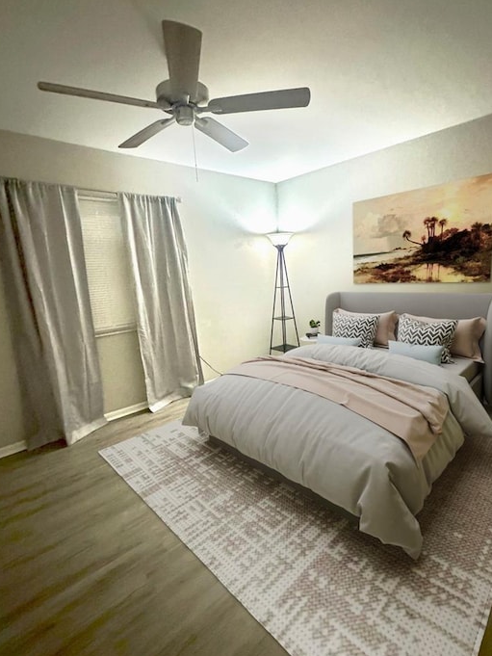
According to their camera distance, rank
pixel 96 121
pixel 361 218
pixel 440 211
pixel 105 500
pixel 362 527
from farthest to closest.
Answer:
pixel 361 218, pixel 440 211, pixel 96 121, pixel 105 500, pixel 362 527

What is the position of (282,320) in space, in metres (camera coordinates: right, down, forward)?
(0.53, -0.09, 4.52)

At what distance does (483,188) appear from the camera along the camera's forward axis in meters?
2.81

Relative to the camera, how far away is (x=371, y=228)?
360 cm

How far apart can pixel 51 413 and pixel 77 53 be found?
2.61 m

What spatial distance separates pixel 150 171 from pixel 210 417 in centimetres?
262

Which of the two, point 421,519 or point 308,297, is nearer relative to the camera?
point 421,519

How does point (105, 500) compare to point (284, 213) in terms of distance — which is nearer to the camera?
point (105, 500)

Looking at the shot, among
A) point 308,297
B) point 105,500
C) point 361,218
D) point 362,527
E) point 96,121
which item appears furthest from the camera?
point 308,297

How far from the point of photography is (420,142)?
10.3 feet

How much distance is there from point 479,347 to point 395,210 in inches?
63.4

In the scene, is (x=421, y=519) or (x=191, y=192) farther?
(x=191, y=192)

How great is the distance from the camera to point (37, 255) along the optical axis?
277cm

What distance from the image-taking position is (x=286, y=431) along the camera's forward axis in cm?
189

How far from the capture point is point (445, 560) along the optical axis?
1469 millimetres

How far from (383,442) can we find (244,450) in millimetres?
919

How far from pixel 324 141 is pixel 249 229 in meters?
1.51

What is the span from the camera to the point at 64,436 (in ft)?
9.40

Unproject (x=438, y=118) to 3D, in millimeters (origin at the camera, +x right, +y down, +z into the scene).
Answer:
(1635, -1755, 2722)

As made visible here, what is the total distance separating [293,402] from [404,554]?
95cm

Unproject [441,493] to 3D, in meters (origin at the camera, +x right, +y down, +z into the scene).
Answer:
(1.20, 1.02, 1.88)

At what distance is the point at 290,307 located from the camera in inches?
188

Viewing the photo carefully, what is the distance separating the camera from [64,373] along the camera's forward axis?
292cm
